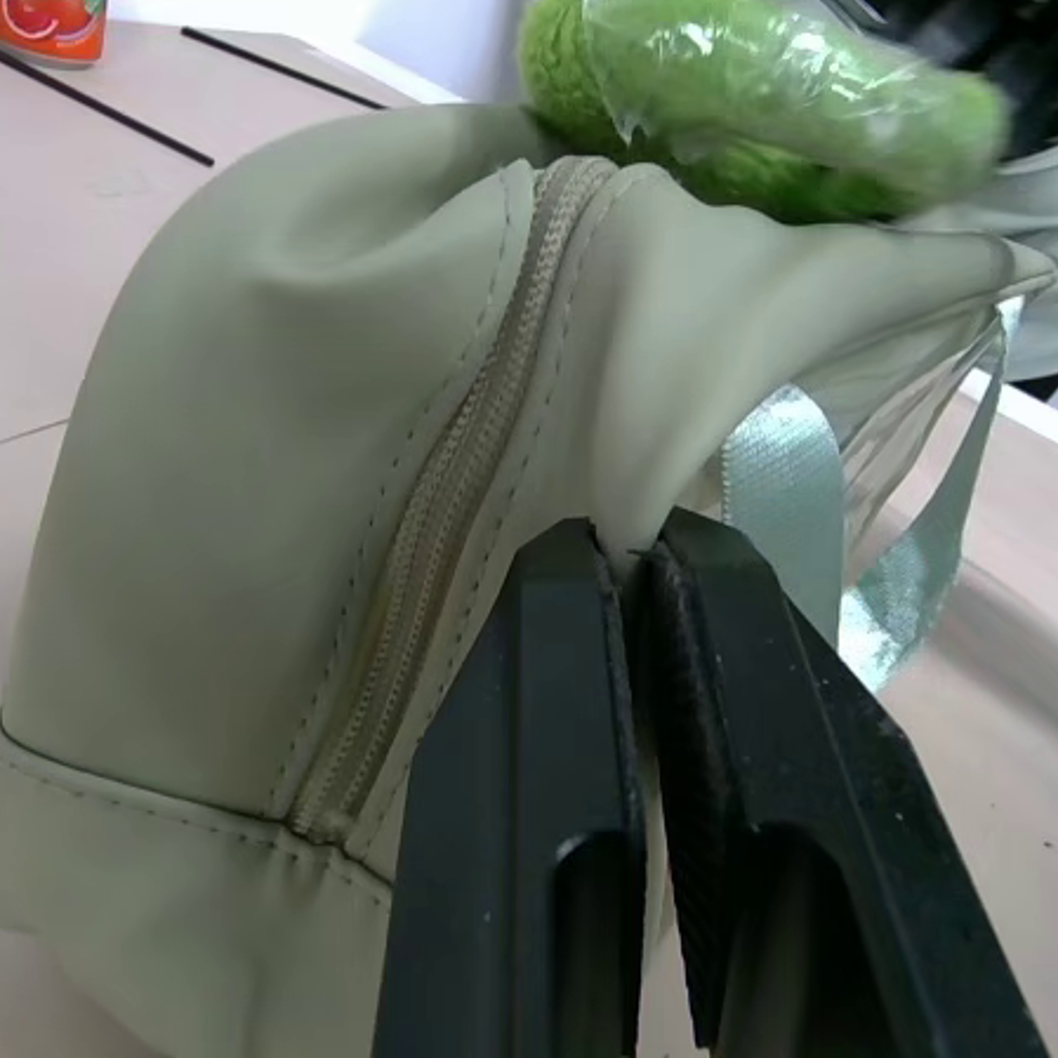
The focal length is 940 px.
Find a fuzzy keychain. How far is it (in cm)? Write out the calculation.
Location: (660, 57)
Edge pixels: (529, 11), (971, 188)
Size in the image = √((971 − 529)² + (188 − 11)²) = 476 px
Physical size ≈ 6.4 cm
Distance = focal length × physical size / size in the image = 940 × 6.4 / 476 = 12.6 cm
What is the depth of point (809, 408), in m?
0.118
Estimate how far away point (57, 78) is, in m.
0.512
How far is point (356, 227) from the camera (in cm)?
12.0
